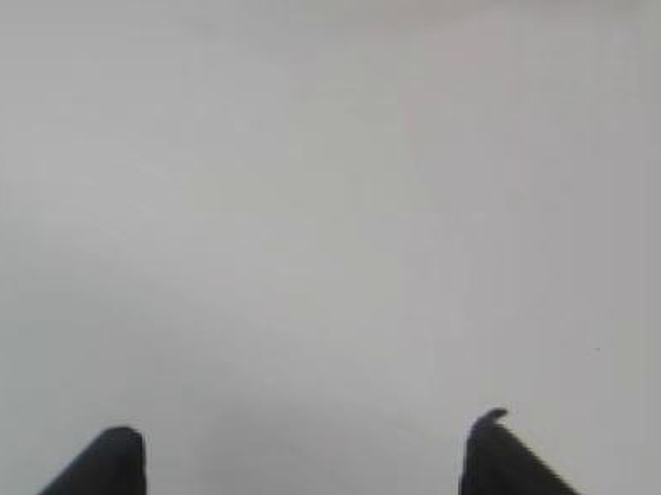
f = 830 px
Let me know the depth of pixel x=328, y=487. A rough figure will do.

Pixel x=328, y=487 sits about 12 in away.

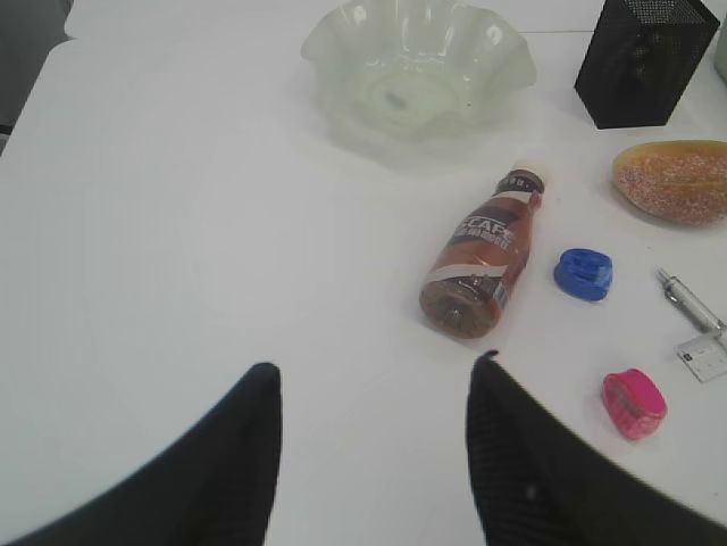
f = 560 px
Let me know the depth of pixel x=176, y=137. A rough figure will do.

Pixel x=176, y=137 sits about 21 in away.

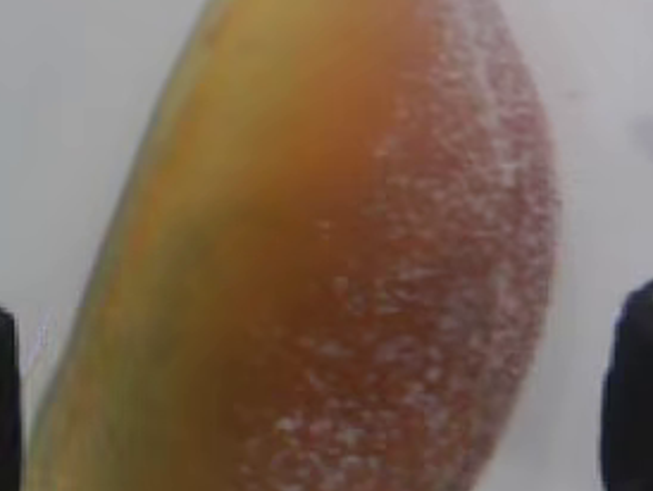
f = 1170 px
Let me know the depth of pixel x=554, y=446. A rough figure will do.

Pixel x=554, y=446 sits about 8 in away.

